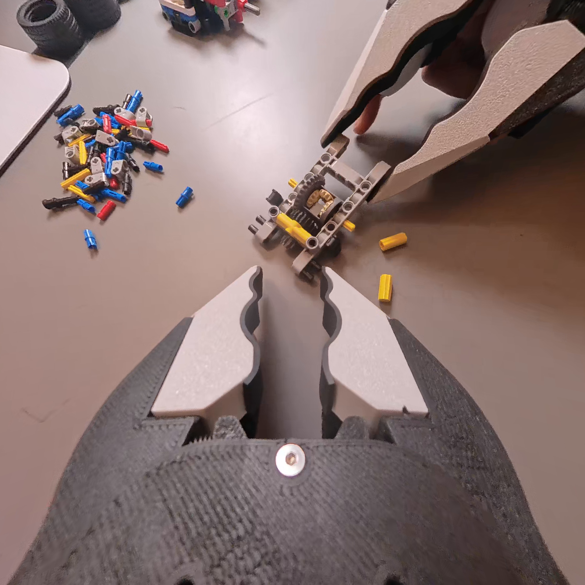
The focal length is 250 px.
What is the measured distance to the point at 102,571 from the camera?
0.04m

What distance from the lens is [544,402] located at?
13.6 centimetres

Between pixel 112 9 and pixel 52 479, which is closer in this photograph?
pixel 52 479

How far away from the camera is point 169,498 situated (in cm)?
4.5

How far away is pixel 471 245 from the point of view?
162 millimetres

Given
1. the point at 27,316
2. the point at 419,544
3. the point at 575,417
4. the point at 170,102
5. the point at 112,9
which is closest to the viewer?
the point at 419,544

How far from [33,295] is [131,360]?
0.292 ft

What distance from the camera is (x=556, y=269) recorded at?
0.508 ft

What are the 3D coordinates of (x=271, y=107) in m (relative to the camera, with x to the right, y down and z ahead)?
(-0.017, -0.152, 0.202)

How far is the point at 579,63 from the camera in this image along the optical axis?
0.334ft

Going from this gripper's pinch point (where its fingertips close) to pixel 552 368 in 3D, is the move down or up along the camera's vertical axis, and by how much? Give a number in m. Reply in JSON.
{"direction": "down", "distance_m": 0.058}

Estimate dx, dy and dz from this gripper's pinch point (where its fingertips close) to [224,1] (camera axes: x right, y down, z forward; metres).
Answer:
(-0.057, -0.230, 0.053)

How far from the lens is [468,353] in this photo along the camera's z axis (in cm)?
14.5

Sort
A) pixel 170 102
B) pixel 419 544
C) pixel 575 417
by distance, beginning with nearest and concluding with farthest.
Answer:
1. pixel 419 544
2. pixel 575 417
3. pixel 170 102

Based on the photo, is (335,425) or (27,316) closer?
(335,425)

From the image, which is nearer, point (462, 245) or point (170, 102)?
point (462, 245)

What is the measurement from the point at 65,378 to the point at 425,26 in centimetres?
27.6

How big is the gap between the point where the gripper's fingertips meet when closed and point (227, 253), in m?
0.05

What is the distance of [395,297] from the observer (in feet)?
0.51

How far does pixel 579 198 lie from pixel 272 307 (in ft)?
0.72

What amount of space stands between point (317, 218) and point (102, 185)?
0.532ft

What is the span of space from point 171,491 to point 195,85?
281 mm

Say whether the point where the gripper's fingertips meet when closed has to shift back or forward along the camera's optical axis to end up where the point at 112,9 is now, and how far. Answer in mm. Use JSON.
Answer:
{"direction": "forward", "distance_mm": 80}

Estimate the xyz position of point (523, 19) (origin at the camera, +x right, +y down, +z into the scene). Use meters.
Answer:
(0.111, -0.131, 0.117)

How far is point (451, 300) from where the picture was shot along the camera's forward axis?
0.15 m

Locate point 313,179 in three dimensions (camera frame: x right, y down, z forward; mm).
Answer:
(13, -70, 151)

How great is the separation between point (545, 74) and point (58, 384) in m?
0.30
